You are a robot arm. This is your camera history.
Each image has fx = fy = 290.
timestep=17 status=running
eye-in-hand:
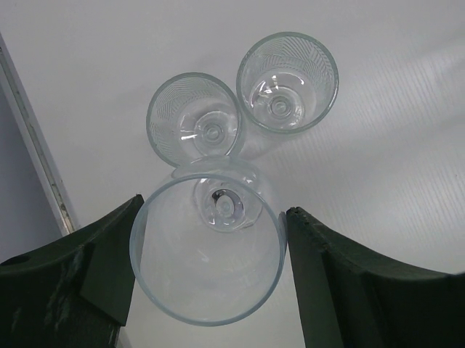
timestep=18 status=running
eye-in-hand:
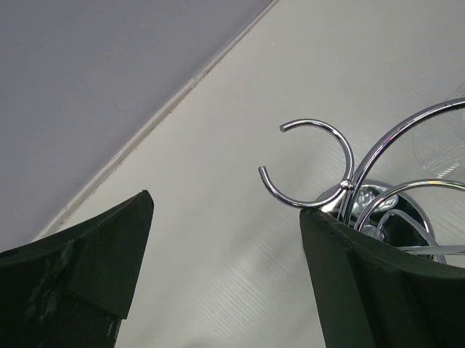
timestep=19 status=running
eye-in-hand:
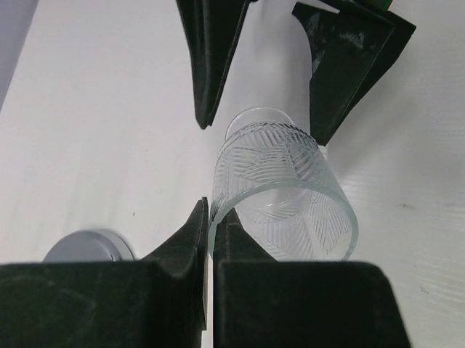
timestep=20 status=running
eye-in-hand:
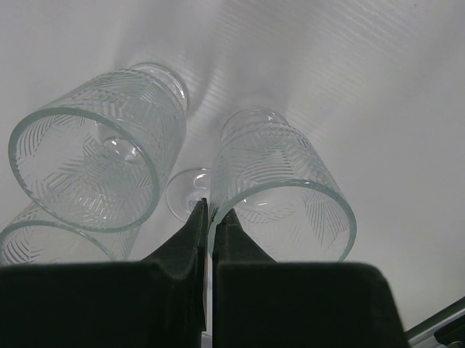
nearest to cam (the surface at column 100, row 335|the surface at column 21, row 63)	The surface at column 100, row 335
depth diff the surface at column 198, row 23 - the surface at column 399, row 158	-52 millimeters
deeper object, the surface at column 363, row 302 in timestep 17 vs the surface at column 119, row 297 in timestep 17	The surface at column 119, row 297 in timestep 17
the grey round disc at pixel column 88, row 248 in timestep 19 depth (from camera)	313 millimeters
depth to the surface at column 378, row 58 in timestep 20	202 millimeters
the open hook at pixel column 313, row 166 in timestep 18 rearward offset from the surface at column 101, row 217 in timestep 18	269 millimeters
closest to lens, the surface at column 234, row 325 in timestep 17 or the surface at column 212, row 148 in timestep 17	The surface at column 212, row 148 in timestep 17
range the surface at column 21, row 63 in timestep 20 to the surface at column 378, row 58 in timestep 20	263 millimeters
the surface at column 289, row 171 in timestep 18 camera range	383 millimeters
